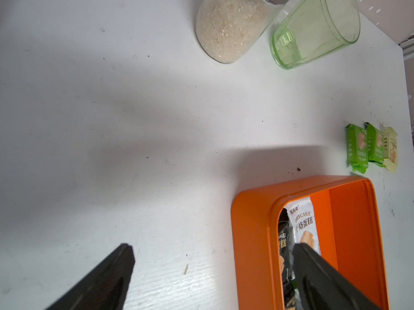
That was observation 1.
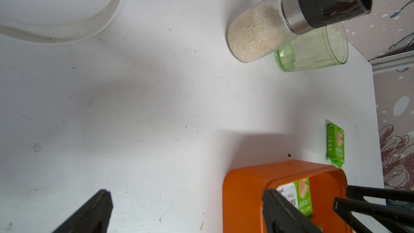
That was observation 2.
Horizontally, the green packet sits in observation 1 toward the right.
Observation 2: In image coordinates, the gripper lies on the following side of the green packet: left.
